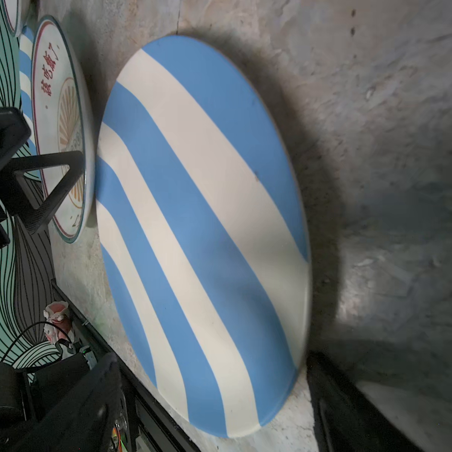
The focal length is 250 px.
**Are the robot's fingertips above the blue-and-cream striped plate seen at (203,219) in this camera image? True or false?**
false

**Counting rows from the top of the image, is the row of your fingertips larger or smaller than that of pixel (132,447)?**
smaller

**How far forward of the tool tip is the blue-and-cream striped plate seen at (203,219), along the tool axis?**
4.9 cm

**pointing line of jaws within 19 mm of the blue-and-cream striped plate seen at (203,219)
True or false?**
false

